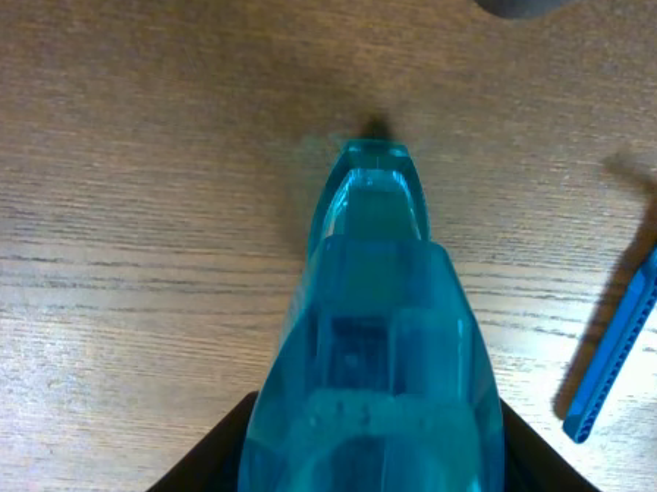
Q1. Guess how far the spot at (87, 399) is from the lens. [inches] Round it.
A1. 9 inches

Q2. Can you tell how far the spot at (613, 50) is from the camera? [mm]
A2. 158 millimeters

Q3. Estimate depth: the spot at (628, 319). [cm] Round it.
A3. 19 centimeters

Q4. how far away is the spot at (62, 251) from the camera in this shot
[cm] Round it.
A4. 20 centimeters

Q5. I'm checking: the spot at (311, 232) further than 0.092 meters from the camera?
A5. yes

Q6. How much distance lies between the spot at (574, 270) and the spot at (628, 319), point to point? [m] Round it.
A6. 0.03 meters

